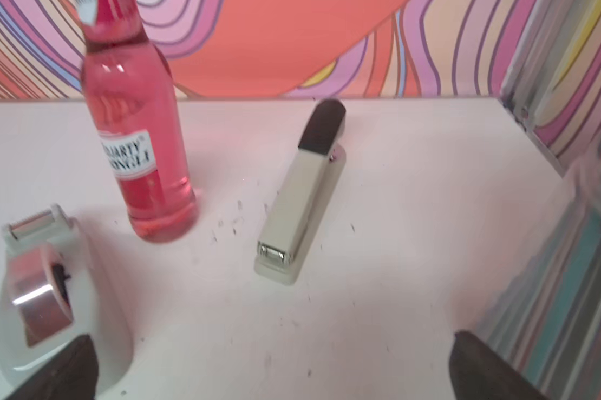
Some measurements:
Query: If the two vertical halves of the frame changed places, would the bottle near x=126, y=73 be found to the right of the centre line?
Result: yes
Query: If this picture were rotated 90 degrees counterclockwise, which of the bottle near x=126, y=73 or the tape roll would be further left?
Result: the bottle
